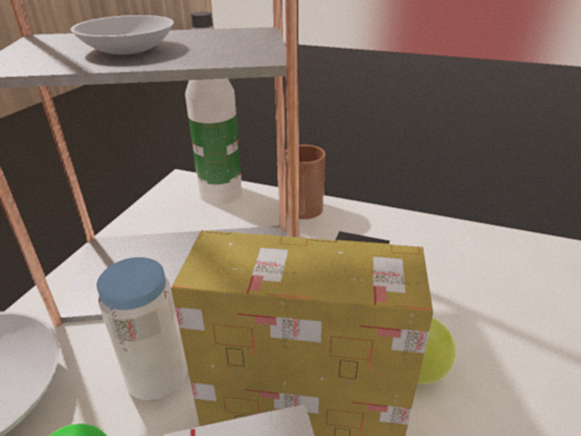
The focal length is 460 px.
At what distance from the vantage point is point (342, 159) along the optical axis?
266.6 centimetres

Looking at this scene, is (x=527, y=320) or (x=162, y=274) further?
(x=527, y=320)

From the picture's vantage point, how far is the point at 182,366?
48.5cm

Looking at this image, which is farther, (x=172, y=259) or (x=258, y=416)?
(x=172, y=259)

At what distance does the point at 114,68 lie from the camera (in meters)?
0.423

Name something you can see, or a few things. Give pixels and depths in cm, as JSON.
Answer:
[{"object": "bowl", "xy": [121, 28], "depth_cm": 50.7}, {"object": "bottle", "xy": [213, 133], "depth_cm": 72.5}, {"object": "jar", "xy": [142, 327], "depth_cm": 41.9}, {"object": "box", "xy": [304, 329], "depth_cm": 31.2}]

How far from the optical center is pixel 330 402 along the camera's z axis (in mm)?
353

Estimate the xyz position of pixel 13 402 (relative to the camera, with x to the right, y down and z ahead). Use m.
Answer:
(-0.287, 0.191, 0.477)

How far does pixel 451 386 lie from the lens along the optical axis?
0.493 m

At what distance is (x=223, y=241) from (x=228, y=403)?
0.441 feet

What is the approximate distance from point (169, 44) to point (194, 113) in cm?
22.1

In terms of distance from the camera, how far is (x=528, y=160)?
263.0 centimetres

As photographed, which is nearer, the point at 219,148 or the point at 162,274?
the point at 162,274

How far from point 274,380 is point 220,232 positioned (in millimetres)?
119

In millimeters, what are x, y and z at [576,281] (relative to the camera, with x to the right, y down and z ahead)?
(390, 86, 628)

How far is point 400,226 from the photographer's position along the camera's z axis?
2.424 feet

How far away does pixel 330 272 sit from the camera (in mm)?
319

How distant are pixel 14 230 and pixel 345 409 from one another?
38.3 cm
